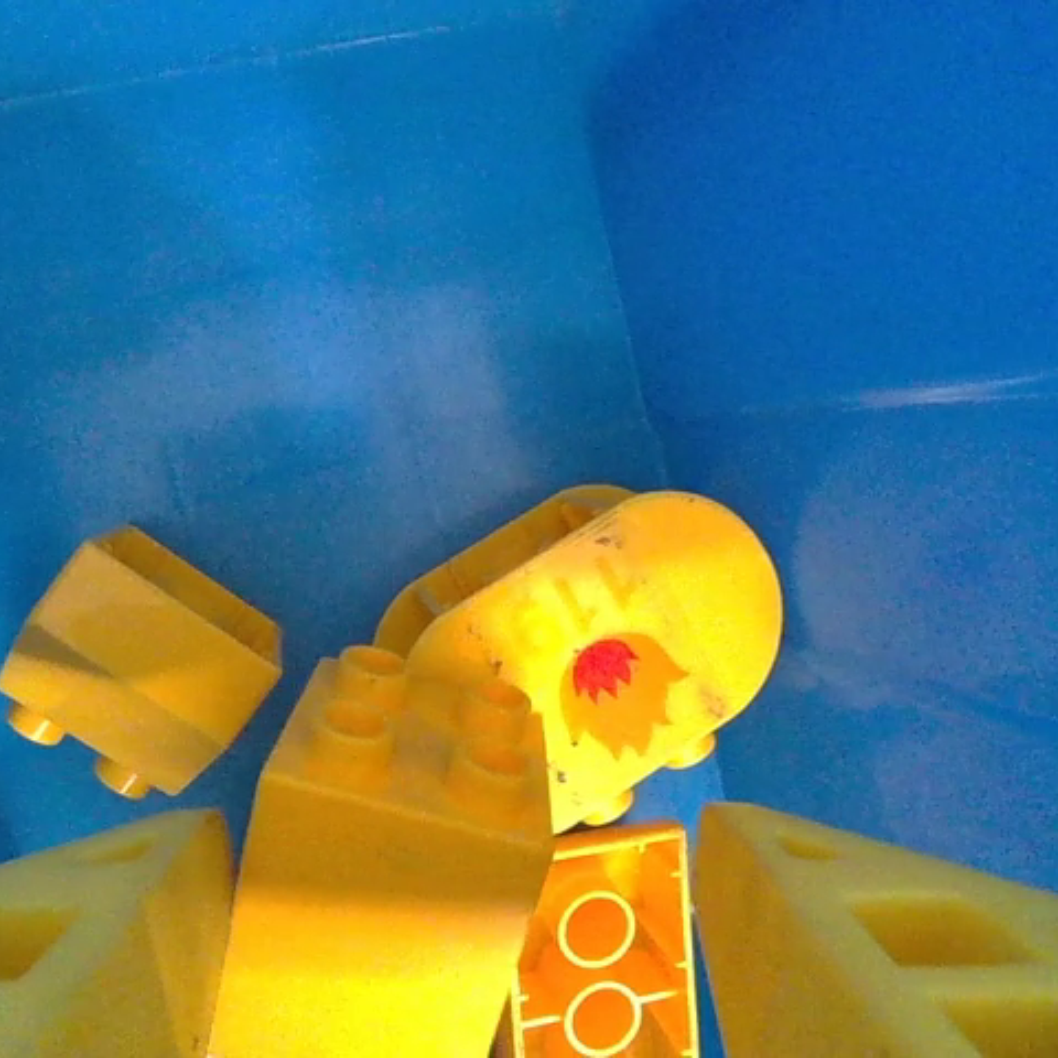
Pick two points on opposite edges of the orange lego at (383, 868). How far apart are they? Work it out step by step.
Real size ≈ 3.1 cm
Edges: (245, 844), (536, 895)
Size in pixels = √((536 - 245)² + (895 - 844)²) = 295 px
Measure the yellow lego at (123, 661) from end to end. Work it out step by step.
Real size ≈ 3.1 cm
Edges: (39, 604), (234, 737)
Size in pixels = √((234 - 39)² + (737 - 604)²) = 236 px
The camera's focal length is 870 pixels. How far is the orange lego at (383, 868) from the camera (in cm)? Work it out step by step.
Depth = focal length · real size / size in pixels = 870 · 3.1 / 295 = 9.1 cm
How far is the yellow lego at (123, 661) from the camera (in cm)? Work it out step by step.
Depth = focal length · real size / size in pixels = 870 · 3.1 / 236 = 11.4 cm
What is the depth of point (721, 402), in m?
0.134
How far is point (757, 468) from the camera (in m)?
0.130
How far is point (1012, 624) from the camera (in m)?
0.092
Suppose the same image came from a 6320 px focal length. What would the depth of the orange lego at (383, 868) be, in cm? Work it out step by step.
Depth = focal length · real size / size in pixels = 6320 · 3.1 / 295 = 66.4 cm
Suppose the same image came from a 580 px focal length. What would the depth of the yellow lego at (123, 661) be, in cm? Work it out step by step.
Depth = focal length · real size / size in pixels = 580 · 3.1 / 236 = 7.6 cm
